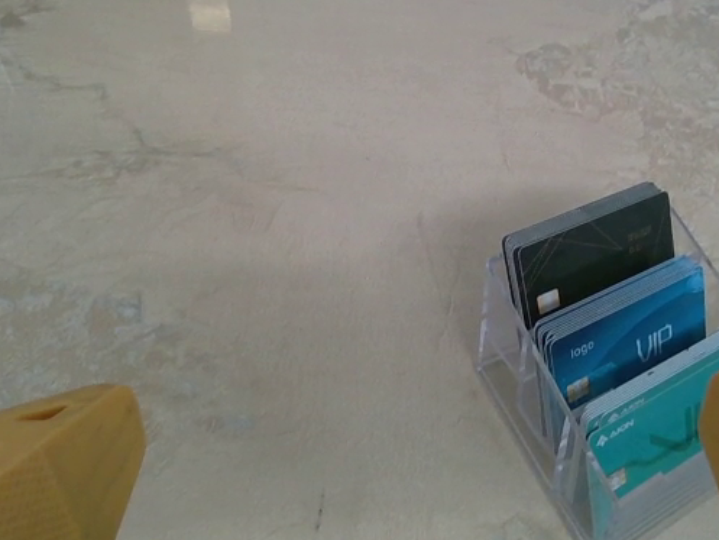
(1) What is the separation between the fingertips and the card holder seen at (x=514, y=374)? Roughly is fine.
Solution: The Euclidean distance from the gripper fingertips to the card holder seen at (x=514, y=374) is 15 cm.
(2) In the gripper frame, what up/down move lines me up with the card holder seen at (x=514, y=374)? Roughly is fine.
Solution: The gripper's vertical error to the card holder seen at (x=514, y=374), expressed in its own frame, is 10 cm down.
